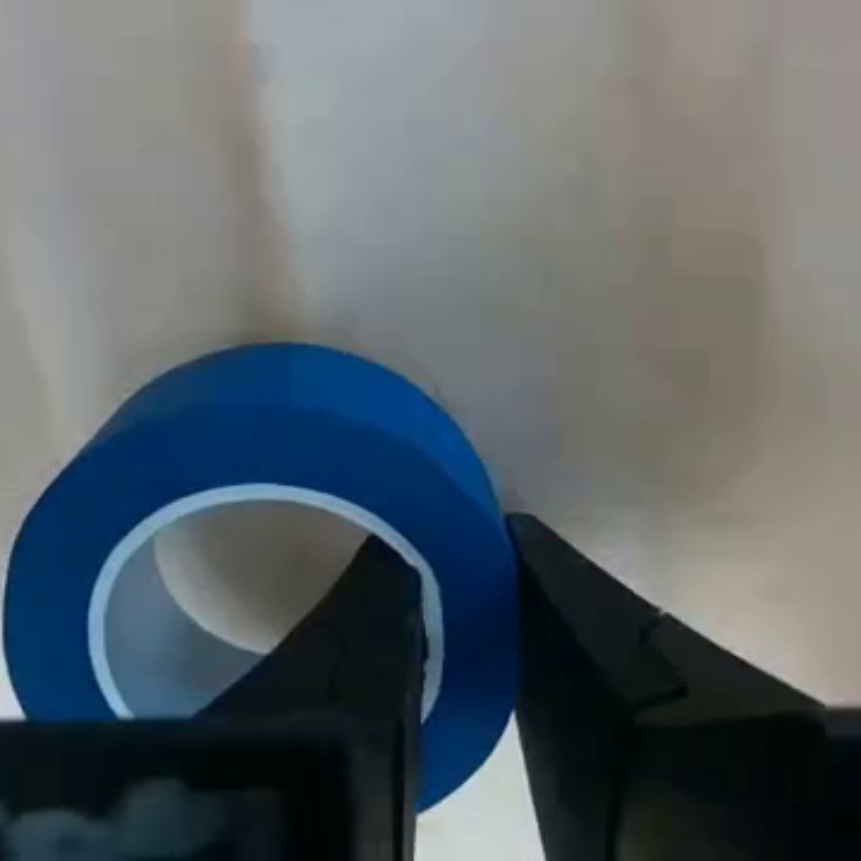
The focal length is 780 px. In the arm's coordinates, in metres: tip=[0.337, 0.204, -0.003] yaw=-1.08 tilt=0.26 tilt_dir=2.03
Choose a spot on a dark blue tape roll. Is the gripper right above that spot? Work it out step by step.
Dark blue tape roll: pixel (266, 489)
Spot straight below the gripper: (475, 563)
Offset right in the picture ≈ -0.020 m
Offset up in the picture ≈ 0.020 m
Picture right, in the arm's axes = (cos(yaw), sin(yaw)) = (cos(-1.08), sin(-1.08)) = (0.471, -0.882)
Picture up, in the arm's axes = (-sin(yaw), cos(yaw)) = (0.882, 0.471)
Move = offset right × picture right + offset up × picture up = -0.020 × (0.471, -0.882) + 0.020 × (0.882, 0.471) = (0.008, 0.027) m
Target = tip + move = (0.337, 0.204) + (0.008, 0.027) = (0.345, 0.231) m
Length of the move = √(0.008² + 0.027²) = 0.028 m
Lined up (within 0.02 m)? 0.028 ≥ 0.02, so no
